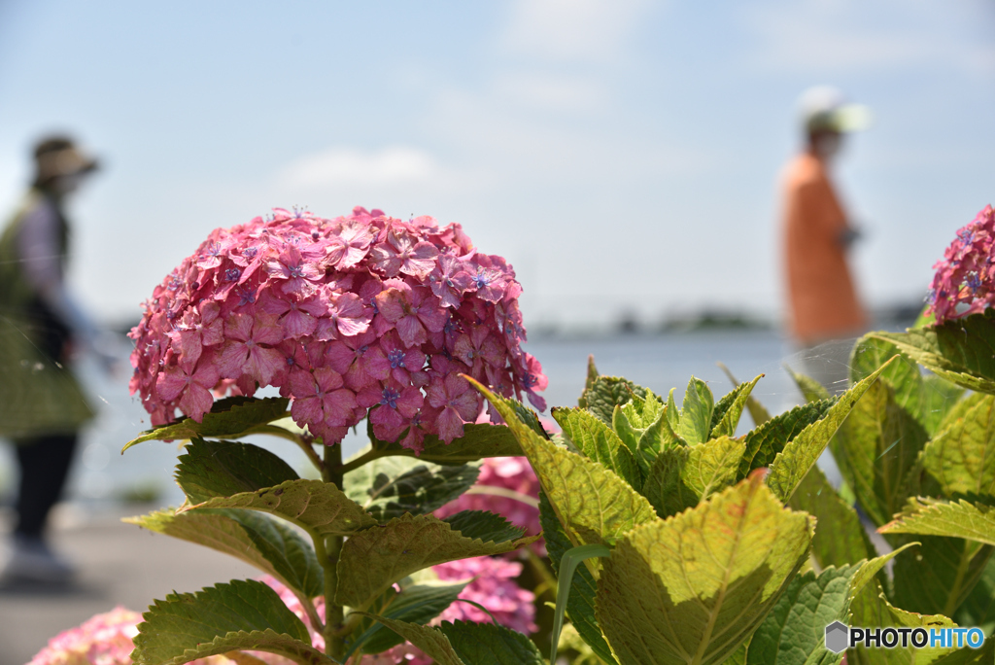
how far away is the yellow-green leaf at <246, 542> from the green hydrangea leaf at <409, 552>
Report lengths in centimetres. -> 8.0
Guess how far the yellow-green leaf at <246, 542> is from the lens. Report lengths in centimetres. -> 56.6
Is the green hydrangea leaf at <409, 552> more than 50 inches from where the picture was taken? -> no
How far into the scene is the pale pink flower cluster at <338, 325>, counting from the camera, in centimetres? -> 51.8
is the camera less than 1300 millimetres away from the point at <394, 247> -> yes
